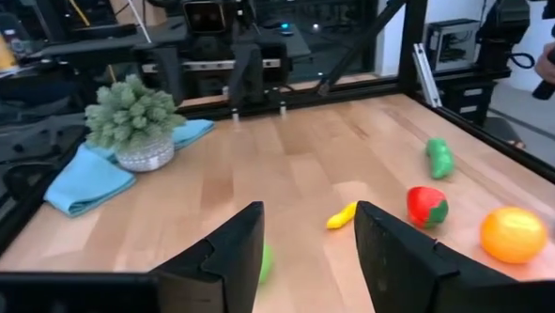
The camera sees the point at [460, 91] at a depth of 73 cm.
In this image, the depth of the point at [156, 212] is roughly 42 cm.
The straight-line distance between the point at [204, 204] and the point at [58, 26] is 86 cm.
